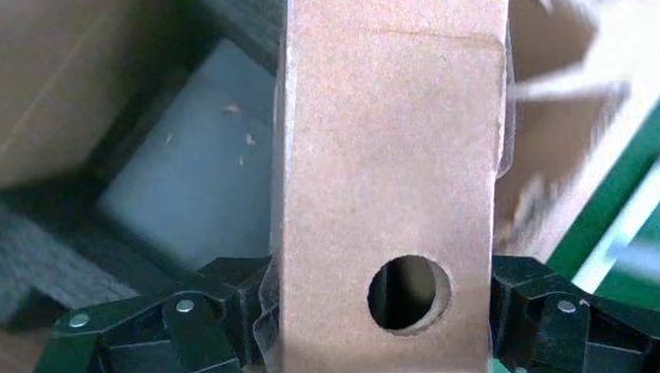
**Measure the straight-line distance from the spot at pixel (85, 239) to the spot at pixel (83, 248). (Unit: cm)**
2.5

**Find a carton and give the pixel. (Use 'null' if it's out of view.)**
(19, 107)

